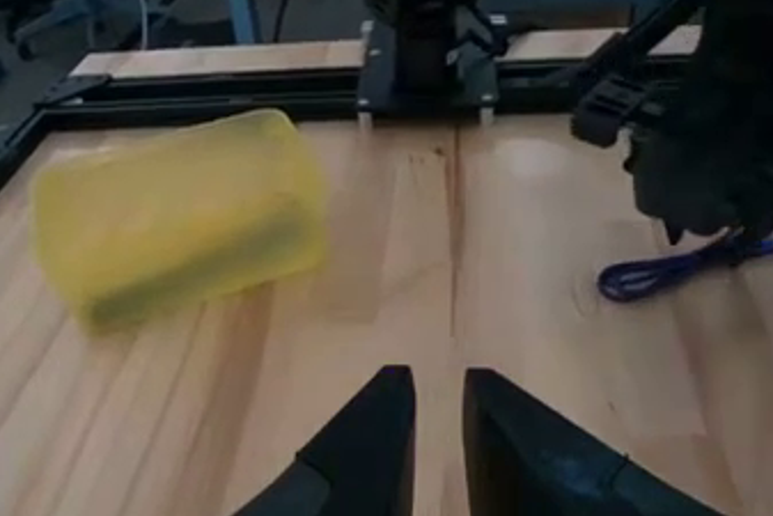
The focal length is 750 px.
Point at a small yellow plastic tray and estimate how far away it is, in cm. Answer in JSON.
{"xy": [180, 214], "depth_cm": 50.2}
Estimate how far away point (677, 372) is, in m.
0.415
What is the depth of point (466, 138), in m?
0.630
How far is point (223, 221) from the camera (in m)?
0.487
